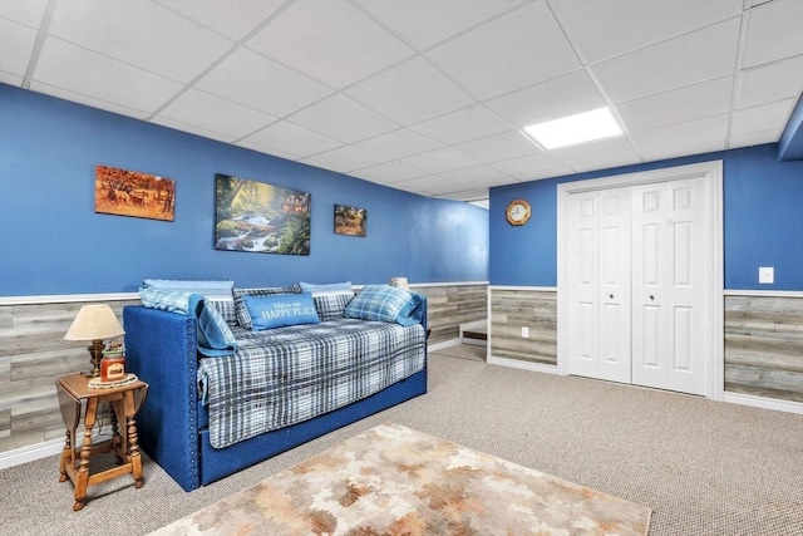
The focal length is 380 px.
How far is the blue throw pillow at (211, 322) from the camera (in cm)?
214.6
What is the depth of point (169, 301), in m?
2.301
